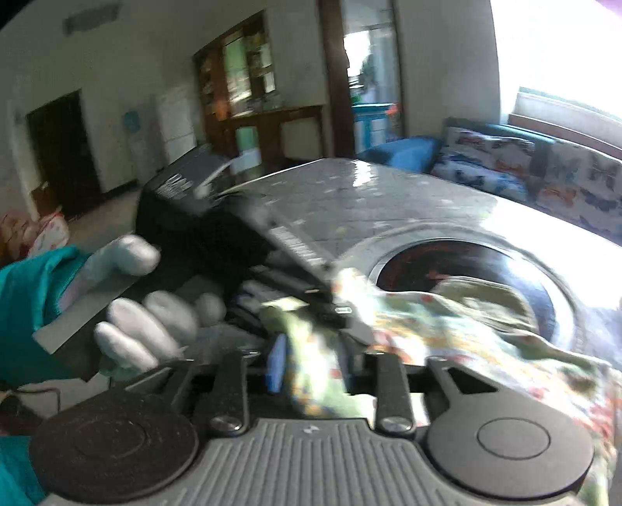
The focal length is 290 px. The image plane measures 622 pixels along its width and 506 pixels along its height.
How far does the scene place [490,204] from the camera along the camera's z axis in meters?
0.471

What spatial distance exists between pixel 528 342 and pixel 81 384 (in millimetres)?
446

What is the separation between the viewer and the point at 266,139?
9.658 feet

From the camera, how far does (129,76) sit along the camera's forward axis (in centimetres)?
326.2

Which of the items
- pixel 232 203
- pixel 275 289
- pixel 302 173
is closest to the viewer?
pixel 232 203

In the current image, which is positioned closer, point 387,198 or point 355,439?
point 355,439

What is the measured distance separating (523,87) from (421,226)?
97.71 inches

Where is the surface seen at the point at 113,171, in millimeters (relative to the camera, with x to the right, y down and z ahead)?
(-3330, -1666, 3856)

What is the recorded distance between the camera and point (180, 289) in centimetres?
17.4

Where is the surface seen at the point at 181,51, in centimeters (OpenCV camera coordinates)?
(-225.7, -382.9, 359.8)

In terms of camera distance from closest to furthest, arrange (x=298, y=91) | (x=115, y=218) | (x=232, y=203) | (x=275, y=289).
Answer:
(x=232, y=203) → (x=275, y=289) → (x=298, y=91) → (x=115, y=218)

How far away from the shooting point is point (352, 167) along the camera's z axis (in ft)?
2.355

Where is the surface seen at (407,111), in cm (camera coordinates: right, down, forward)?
(75.2, -122.9, 191.5)

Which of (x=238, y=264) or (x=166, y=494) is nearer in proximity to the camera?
(x=166, y=494)

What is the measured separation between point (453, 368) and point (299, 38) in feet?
10.636

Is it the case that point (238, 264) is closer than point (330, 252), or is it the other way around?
point (238, 264)

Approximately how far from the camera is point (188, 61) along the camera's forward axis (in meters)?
3.785

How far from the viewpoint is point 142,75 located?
3.414 metres

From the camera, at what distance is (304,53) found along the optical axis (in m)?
2.328

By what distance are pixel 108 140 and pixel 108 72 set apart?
47.89 inches

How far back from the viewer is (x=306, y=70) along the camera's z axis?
7.935 feet

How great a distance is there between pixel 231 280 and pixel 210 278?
0.048ft

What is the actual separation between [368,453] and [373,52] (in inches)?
179.58
